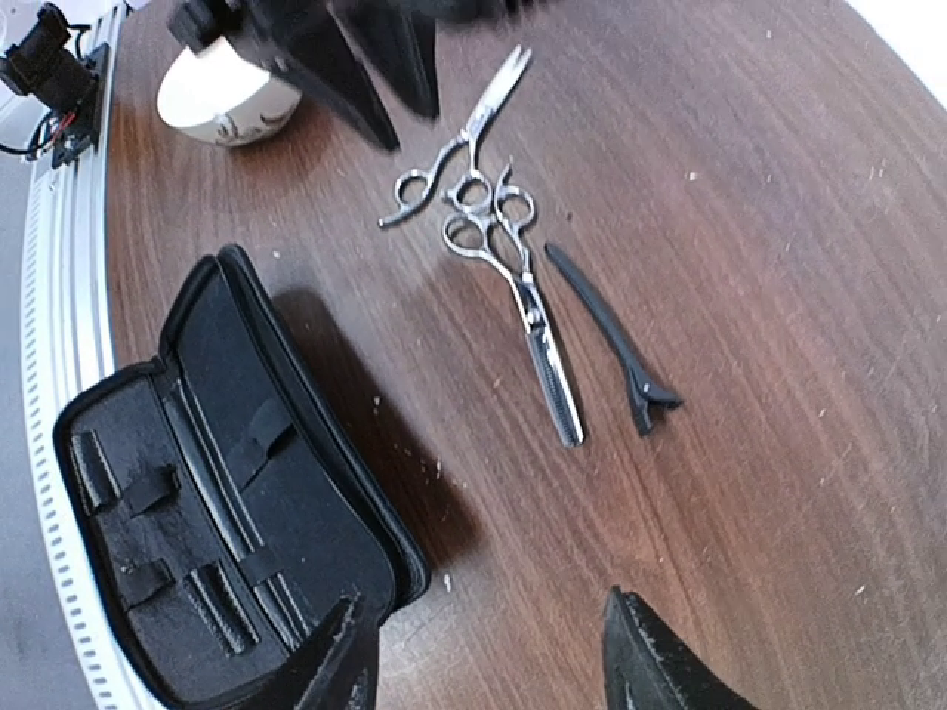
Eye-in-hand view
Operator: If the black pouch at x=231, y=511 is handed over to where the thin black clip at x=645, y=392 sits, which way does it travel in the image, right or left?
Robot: right
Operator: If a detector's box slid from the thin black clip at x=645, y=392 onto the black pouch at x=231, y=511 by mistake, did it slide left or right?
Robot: left
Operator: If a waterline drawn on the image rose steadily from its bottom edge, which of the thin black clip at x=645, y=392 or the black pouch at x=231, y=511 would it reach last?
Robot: the thin black clip
